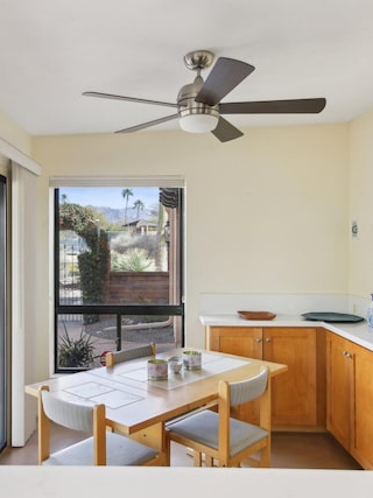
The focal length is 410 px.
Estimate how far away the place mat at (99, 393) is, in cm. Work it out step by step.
Edges: (65, 389), (142, 398)
Physical size ≈ 37.4 cm
Size in the image = √((142 - 65)² + (398 - 389)²) = 78 px
Distance from the camera = focal length × physical size / size in the image = 410 × 37.4 / 78 = 196.6 cm
